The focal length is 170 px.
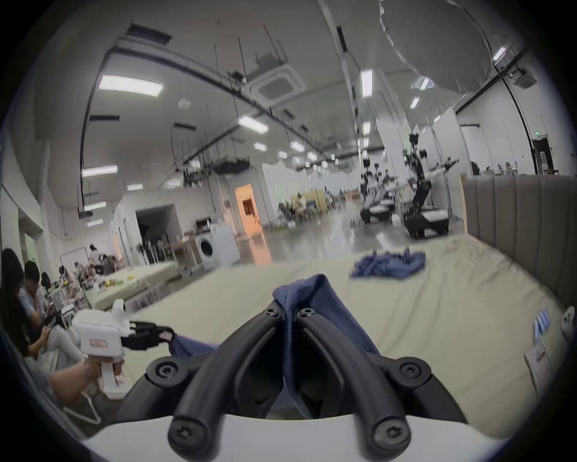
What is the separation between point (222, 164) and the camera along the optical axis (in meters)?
6.524

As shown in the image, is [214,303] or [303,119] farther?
[303,119]

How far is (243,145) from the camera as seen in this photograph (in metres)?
7.629

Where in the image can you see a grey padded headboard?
(514, 212)

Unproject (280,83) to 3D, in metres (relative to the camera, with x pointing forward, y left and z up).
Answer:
(2.519, 0.152, 2.883)

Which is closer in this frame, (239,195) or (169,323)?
(169,323)

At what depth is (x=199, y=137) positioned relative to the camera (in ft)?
21.200

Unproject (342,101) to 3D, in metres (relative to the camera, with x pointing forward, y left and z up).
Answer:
(5.883, -2.368, 5.696)

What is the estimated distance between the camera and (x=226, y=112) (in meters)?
5.340

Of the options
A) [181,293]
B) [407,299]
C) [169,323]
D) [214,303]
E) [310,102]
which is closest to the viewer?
[407,299]

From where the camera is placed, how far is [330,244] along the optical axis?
316.8cm

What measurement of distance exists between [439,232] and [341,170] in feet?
20.639

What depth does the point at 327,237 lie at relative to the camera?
147.81 inches

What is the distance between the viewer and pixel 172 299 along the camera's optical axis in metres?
0.914

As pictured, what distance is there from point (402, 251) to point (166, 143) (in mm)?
8683

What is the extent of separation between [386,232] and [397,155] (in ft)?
12.445

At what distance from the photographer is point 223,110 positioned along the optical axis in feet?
16.937

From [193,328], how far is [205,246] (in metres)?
2.817
